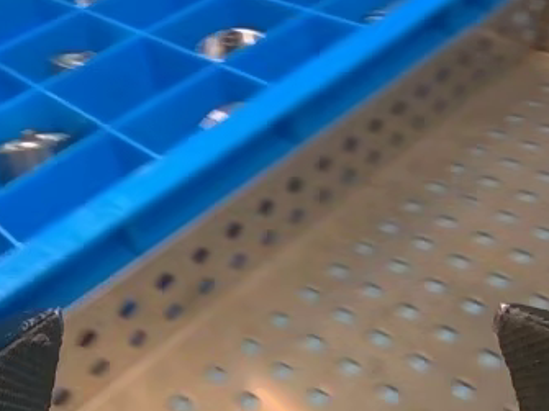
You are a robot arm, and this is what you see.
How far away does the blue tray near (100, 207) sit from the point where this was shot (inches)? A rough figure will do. ~8 inches
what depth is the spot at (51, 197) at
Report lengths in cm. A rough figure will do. ~27 centimetres
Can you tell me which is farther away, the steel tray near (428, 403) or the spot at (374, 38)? the spot at (374, 38)
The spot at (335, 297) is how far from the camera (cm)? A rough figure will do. ~26 centimetres
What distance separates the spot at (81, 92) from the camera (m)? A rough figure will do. ~0.33 metres
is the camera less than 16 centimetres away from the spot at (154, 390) no
